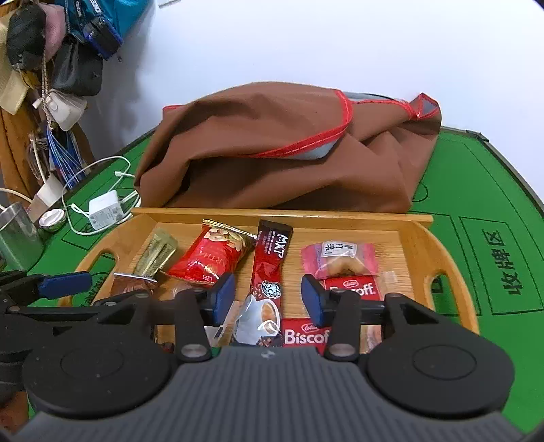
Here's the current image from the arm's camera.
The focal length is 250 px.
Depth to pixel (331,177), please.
It's about 9.6 inches away.
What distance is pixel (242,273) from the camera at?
It's 9.1 inches away.
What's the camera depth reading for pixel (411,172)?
Roughly 11.6 inches from the viewpoint.
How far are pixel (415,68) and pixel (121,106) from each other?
Around 39.3 inches.
